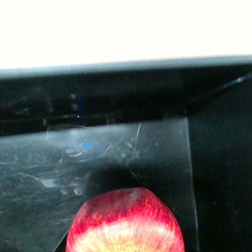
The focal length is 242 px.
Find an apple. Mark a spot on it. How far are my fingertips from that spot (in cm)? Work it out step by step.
Where the fingertips would meet: pixel (128, 239), depth: about 16.4 cm
Apple: pixel (126, 245), depth: about 12.1 cm
Forward = object depth - fingertip depth = 12.1 - 16.4 = -4.3 cm
Right of the fingertips: about 0.1 cm
Down from the fingertips: about -1.3 cm
Distance = sqrt(forward^2 + right^2 + down^2) = sqrt((-4.3)^2 + 0.1^2 + (-1.3)^2) = 4.5 cm
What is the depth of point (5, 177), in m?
0.180
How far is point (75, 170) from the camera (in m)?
0.190
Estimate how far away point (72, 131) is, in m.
0.188
